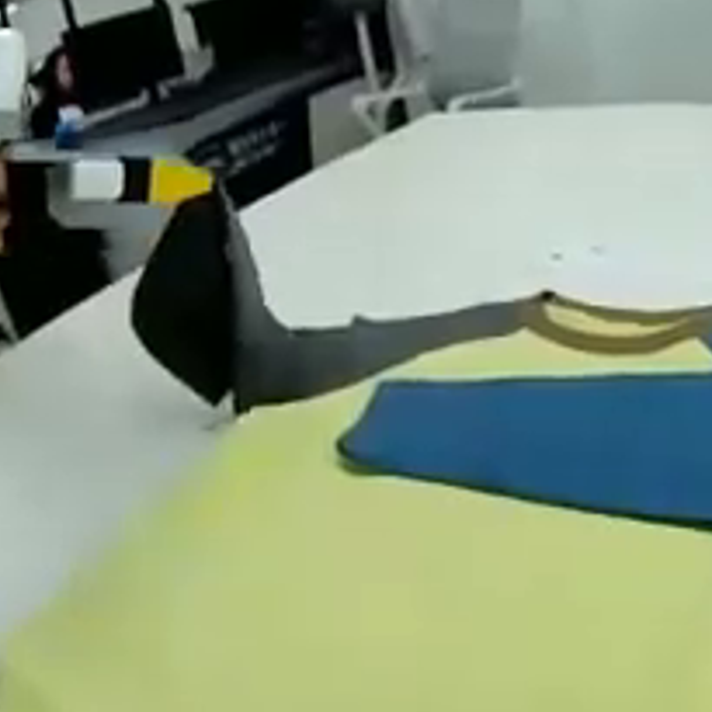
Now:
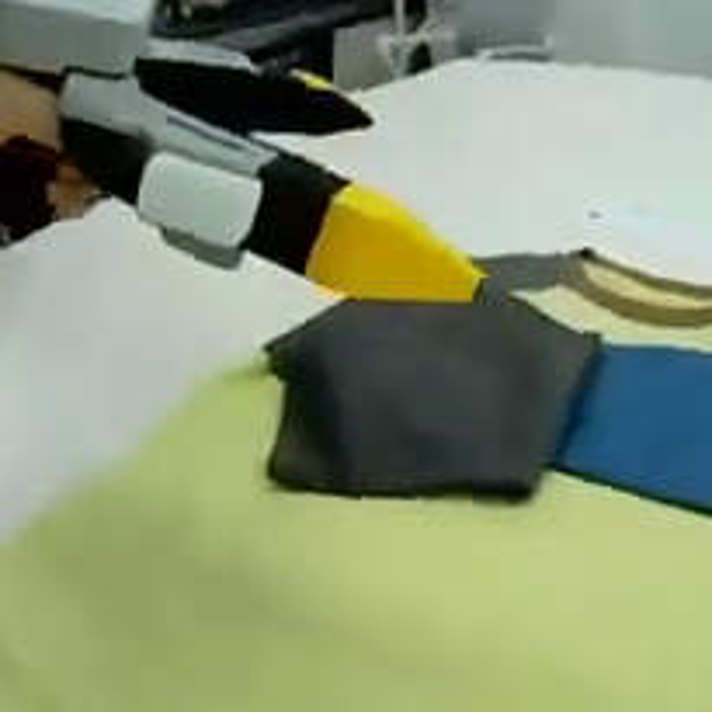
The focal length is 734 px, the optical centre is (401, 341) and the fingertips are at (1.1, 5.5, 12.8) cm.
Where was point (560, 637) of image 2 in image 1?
[530, 645]
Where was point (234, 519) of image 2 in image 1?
[235, 570]
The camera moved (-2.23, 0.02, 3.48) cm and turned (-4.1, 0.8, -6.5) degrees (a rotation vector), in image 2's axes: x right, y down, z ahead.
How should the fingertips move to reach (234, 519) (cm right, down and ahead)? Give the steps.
Match in image 1: (235, 570)
Lens distortion: too large to triangulate
Estimated depth ~ 30.1 cm
Right of the camera ~ -7.1 cm
Down from the camera ~ 7.6 cm
Offset = (right, down, depth) - fingertips = (-7.1, 7.6, 30.1) - (1.1, 5.5, 12.8) = (-8.2, 2.1, 17.3) cm
If I closed now, would that point be between the fingertips? no
